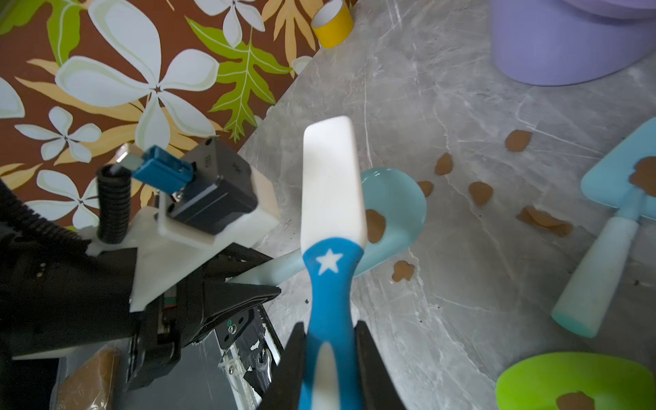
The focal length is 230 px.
[request] How far from the camera would you say the surface at (487, 131) is in m?
[reply] It's about 0.297 meters away.
[request] What's the distance from my viewpoint to the surface at (125, 178) in m?
[reply] About 0.097 meters.
[request] Looking at this photo, what's the depth of the blue-and-white brush at pixel (331, 199) in m?
[reply] 0.122 meters, roughly.
[request] Checking: how far is the surface at (277, 384) from my camera right now in m?
[reply] I'd estimate 0.065 meters.
[request] How far away does the surface at (504, 309) sit from the point where this was shot in m?
[reply] 0.224 meters.
[request] How far away does the surface at (418, 128) sit from the point where this was shot in m?
[reply] Roughly 0.349 meters from the viewpoint.
[request] Depth estimate for the surface at (444, 235), please. (Unit: m)
[reply] It's roughly 0.275 meters from the lens.
[request] How far from the camera would you say the surface at (135, 161) is in m?
[reply] It's roughly 0.089 meters from the lens.
